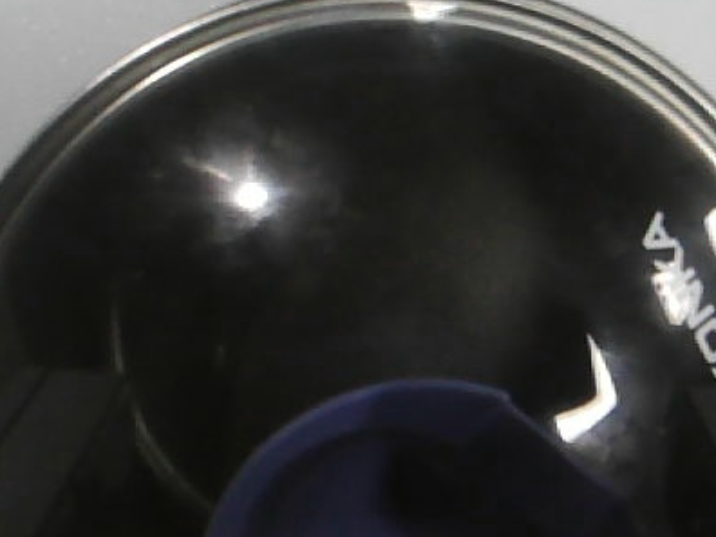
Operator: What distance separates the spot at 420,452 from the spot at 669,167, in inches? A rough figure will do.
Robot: 3
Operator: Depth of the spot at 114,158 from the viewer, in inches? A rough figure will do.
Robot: 6
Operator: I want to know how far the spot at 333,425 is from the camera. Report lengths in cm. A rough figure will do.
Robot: 12
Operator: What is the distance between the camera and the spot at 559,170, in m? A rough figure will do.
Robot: 0.16
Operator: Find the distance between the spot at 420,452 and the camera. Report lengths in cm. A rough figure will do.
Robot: 12
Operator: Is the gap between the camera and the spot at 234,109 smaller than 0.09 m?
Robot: no
